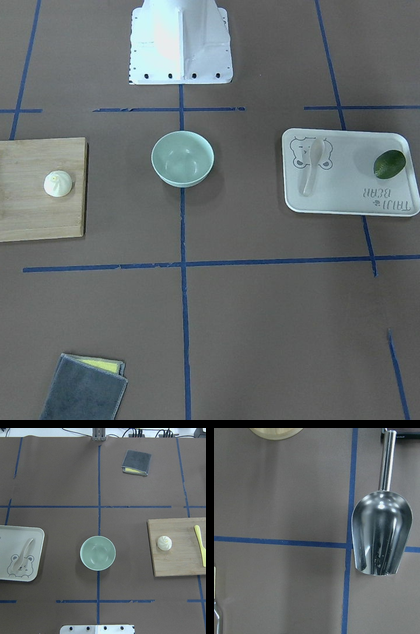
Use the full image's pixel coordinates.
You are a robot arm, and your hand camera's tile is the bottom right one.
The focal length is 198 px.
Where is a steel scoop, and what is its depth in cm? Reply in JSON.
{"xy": [381, 531], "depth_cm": 32.8}
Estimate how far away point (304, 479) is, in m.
0.383
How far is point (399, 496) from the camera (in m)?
0.312
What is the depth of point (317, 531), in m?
0.376
